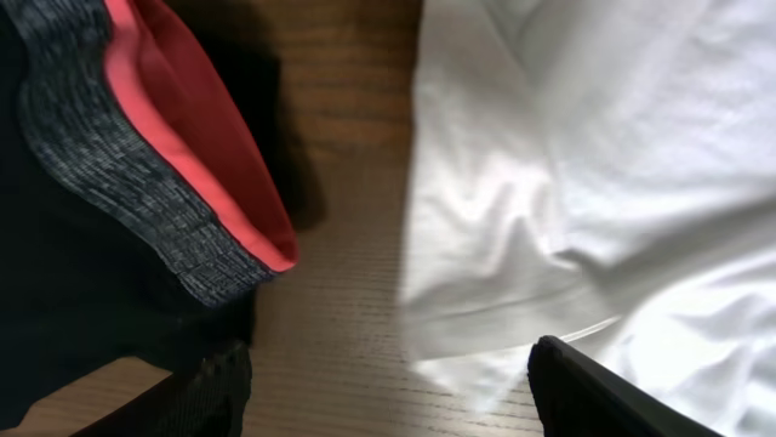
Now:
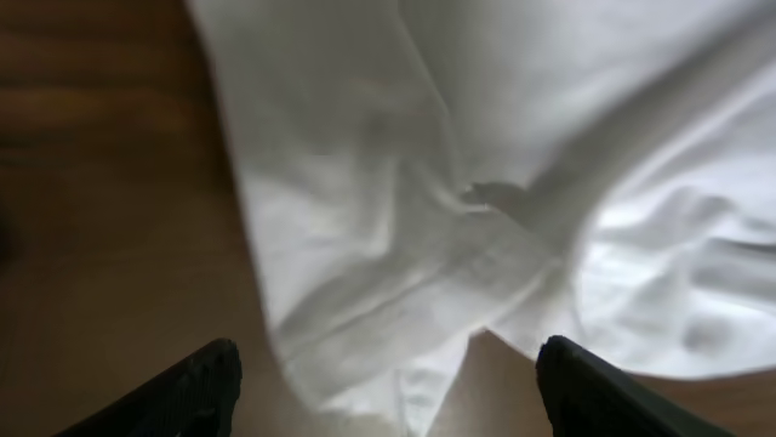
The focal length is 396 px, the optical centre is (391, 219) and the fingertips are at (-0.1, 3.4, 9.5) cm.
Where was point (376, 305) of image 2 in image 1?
[476, 308]
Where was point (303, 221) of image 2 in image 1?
[441, 239]
